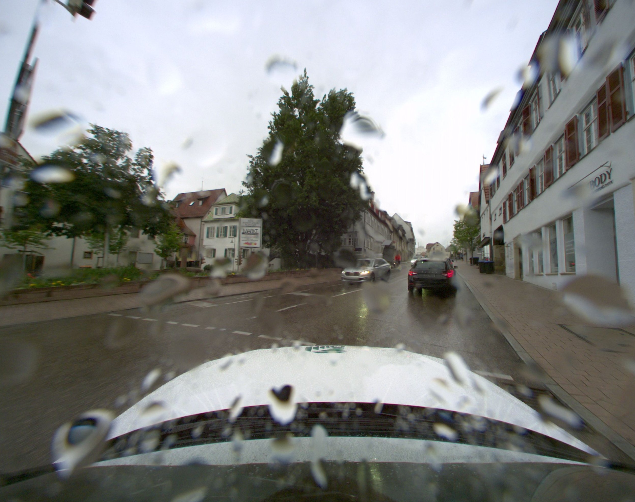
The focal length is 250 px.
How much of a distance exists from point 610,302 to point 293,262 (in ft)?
62.9

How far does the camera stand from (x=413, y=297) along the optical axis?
9.01 metres

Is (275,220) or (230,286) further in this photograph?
(275,220)

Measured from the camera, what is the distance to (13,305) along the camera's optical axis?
7.59 meters

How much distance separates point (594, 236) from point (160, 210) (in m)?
17.2

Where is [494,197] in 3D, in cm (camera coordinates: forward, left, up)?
(1983, -1452, 429)

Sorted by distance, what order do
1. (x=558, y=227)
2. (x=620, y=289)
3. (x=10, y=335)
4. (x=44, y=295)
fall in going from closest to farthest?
1. (x=10, y=335)
2. (x=620, y=289)
3. (x=44, y=295)
4. (x=558, y=227)

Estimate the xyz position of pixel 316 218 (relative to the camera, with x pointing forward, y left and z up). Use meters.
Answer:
(21.07, 0.03, 2.76)

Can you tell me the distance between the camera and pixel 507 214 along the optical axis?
54.3 ft

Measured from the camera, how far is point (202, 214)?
4540cm

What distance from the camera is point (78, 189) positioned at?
35.5 ft

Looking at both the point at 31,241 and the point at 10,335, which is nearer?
the point at 10,335

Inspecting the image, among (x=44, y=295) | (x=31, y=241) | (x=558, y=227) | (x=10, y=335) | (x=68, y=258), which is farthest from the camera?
(x=68, y=258)

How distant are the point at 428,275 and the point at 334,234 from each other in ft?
49.1

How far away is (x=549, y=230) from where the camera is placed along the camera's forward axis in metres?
10.4

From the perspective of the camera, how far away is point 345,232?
24707 mm

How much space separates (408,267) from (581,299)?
5.04 meters

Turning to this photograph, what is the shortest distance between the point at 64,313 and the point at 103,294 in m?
2.58

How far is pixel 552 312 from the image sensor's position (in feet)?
20.2

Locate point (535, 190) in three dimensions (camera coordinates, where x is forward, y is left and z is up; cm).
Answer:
(1127, -1016, 279)

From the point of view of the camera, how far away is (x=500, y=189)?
1790 centimetres

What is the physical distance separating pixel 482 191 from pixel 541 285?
17.7 m
